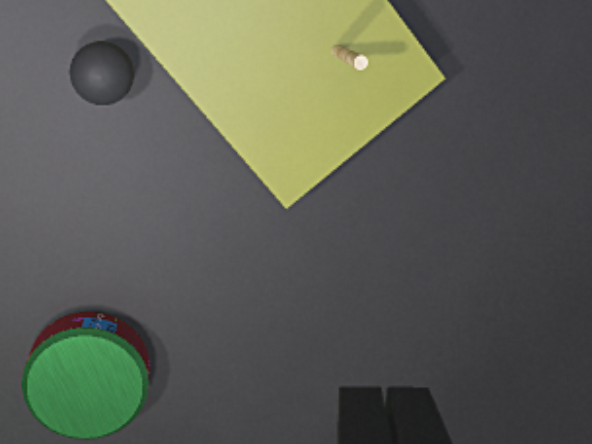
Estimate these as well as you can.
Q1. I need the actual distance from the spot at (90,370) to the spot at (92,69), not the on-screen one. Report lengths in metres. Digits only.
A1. 0.203

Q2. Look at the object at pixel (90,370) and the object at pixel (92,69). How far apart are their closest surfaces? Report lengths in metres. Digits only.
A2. 0.149

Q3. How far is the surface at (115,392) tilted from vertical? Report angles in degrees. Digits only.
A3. 90

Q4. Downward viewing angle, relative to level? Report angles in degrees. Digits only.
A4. 70

